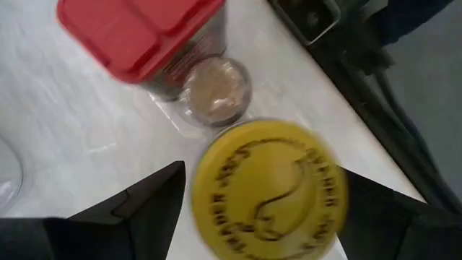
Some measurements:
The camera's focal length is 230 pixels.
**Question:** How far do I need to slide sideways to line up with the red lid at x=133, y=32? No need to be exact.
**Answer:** The off-center distance of the red lid at x=133, y=32 from the gripper centerline is 5cm left.

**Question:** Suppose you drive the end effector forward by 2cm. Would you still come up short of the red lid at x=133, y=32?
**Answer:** No

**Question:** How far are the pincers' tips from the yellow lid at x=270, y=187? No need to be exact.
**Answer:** The yellow lid at x=270, y=187 is located 4cm from the end effector's fingertips.

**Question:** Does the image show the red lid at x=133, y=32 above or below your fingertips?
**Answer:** In the image, the red lid at x=133, y=32 is above the fingertips.

